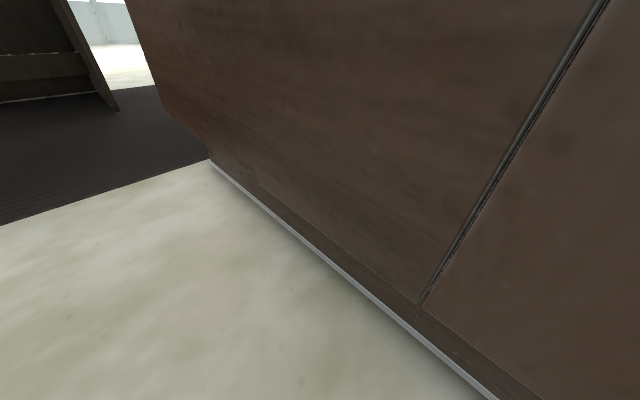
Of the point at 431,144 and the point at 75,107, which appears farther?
the point at 75,107

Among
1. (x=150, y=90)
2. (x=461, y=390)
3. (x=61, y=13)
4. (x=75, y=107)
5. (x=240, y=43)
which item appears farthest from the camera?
(x=150, y=90)

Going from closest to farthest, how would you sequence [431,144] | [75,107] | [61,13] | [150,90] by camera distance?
[431,144], [61,13], [75,107], [150,90]

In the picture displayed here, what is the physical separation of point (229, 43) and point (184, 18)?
0.100 meters

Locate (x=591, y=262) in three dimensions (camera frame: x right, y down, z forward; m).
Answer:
(0.117, 0.027, 0.100)

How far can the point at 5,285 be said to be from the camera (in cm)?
34.9

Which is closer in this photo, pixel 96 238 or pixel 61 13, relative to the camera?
pixel 96 238

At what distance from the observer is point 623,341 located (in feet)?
0.341

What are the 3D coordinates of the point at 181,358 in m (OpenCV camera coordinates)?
(-0.169, 0.193, 0.284)

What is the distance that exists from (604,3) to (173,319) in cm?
45.0

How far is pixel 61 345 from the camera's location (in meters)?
0.290

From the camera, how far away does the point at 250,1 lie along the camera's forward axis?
7.15 inches

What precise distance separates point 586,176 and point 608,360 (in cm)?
9.4

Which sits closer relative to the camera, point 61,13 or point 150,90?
point 61,13

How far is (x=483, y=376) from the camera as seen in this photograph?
0.847 feet

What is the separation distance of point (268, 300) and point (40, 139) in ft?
3.060

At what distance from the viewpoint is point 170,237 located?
0.433m

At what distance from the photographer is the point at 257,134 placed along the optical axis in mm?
261

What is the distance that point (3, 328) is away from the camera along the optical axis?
0.303 m

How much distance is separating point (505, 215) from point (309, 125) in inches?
5.69

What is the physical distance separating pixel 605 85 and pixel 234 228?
1.547 feet

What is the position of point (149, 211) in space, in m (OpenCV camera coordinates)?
(-0.355, 0.024, 0.486)

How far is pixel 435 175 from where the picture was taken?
134mm
